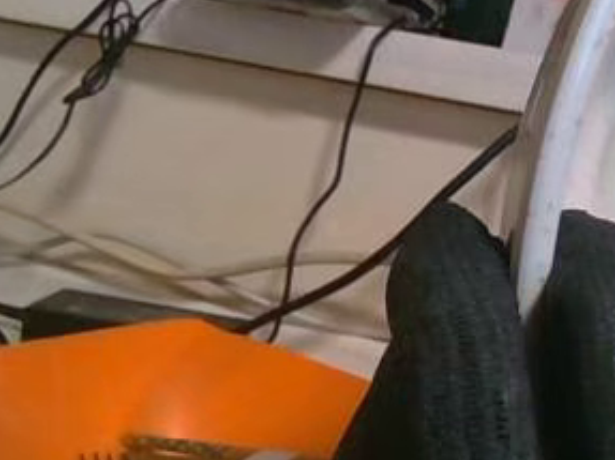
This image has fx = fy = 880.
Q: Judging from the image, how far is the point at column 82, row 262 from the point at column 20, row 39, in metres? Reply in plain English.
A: Roughly 0.165 m in a straight line.
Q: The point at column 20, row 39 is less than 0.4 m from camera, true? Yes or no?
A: no
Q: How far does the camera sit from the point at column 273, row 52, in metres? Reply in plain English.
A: The point at column 273, row 52 sits about 0.569 m away.
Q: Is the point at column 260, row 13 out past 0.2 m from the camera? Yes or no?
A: yes
